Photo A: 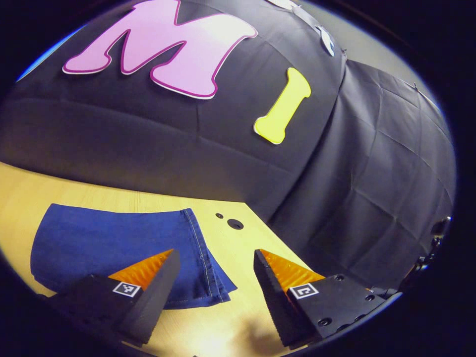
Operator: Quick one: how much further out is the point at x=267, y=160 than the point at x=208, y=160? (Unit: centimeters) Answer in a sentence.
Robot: The point at x=267, y=160 is farther by 10.4 cm.
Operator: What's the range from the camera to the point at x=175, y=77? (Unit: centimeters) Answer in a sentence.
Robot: It's about 22.0 cm away.
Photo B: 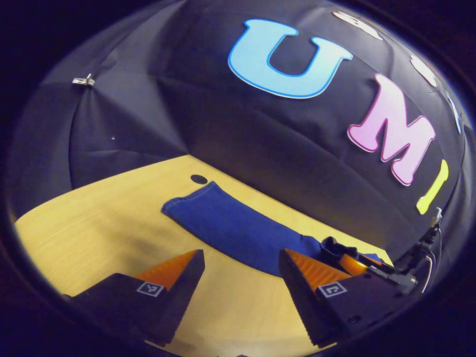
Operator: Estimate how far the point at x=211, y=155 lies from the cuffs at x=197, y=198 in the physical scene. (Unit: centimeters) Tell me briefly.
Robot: Somewhere around 21.9 cm.
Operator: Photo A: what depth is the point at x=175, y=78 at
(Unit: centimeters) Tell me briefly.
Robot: Roughly 22.1 cm from the viewpoint.
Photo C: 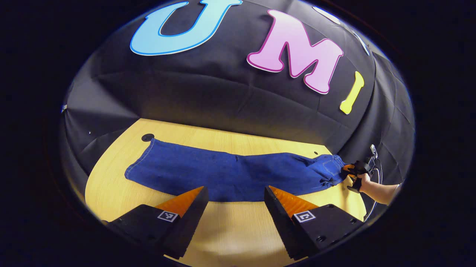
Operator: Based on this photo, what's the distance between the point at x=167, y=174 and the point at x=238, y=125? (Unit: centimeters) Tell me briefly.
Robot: roughly 32.5 cm
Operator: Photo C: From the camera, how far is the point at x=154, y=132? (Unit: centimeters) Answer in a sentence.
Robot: It's 37.1 cm away.
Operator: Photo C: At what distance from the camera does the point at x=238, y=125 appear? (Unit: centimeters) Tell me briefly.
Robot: Around 46.6 cm.
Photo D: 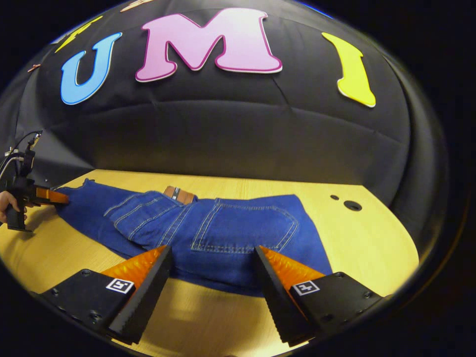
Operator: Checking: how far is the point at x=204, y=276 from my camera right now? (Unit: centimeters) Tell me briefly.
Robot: 14.3 cm, roughly.
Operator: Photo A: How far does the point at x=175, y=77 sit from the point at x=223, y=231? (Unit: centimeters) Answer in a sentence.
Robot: That's roughly 40.4 cm.
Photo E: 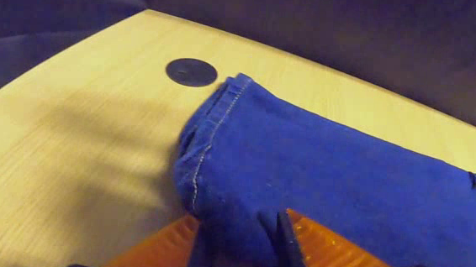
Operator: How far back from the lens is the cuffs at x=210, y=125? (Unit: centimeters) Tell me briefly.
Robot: Roughly 19.1 cm.
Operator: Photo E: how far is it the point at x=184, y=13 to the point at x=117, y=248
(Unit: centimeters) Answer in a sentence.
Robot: It's about 30.5 cm.
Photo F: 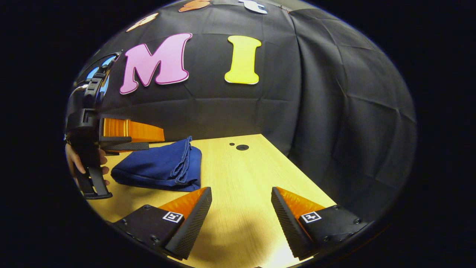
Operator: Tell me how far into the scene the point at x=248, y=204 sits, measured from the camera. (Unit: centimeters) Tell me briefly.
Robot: Depth: 22.0 cm.
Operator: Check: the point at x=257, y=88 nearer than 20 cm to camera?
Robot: No.
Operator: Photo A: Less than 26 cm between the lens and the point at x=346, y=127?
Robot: No.
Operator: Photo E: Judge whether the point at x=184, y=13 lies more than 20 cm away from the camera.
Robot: Yes.
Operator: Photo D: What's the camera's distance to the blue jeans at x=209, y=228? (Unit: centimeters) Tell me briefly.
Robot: Depth: 19.5 cm.
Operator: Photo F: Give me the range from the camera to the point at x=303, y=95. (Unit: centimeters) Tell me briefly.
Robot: 54.5 cm, roughly.
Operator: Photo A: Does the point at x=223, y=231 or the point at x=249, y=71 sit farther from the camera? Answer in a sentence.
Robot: The point at x=223, y=231 is farther.
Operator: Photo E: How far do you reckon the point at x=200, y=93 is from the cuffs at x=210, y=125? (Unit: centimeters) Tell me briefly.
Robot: Roughly 4.9 cm in a straight line.
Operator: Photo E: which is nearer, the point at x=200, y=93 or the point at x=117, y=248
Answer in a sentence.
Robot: That's the point at x=117, y=248.
